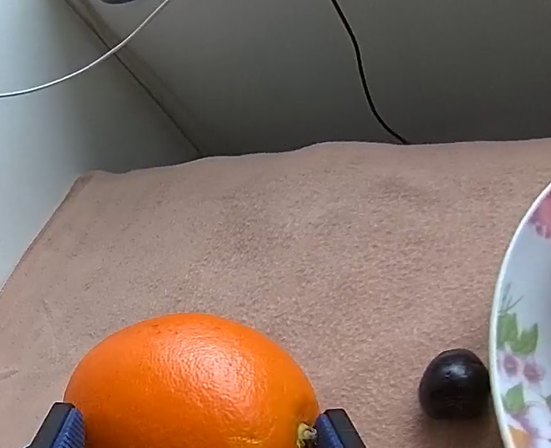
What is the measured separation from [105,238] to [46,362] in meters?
0.111

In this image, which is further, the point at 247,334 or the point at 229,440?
the point at 247,334

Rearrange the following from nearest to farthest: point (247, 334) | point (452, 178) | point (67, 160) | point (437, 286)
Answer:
point (247, 334)
point (437, 286)
point (452, 178)
point (67, 160)

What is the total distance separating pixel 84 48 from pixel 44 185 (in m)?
0.163

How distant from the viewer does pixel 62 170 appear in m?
0.458

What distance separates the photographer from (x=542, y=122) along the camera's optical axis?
359mm

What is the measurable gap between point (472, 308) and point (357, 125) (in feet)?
0.961

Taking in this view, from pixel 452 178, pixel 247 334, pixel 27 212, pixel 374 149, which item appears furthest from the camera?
pixel 27 212

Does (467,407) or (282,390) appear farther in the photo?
(467,407)

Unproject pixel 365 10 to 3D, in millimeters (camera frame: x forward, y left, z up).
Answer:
(355, -75, 169)

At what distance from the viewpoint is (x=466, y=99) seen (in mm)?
380

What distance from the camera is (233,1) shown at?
39.8 centimetres

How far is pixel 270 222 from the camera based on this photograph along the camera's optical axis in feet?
0.935

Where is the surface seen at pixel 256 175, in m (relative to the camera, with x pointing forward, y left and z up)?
(0.324, 0.012, 0.032)

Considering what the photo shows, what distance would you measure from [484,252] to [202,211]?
7.49 inches

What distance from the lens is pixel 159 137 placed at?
56.5cm

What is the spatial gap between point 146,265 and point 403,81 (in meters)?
0.259

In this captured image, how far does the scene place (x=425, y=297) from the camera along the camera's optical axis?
0.679 ft

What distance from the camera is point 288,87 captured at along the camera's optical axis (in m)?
0.458

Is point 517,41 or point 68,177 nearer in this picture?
point 517,41

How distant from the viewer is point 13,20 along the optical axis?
40.8 cm

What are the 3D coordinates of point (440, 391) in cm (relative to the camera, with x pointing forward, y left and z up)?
(16.0, -6.1, -5.7)

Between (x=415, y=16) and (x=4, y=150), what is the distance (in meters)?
0.377
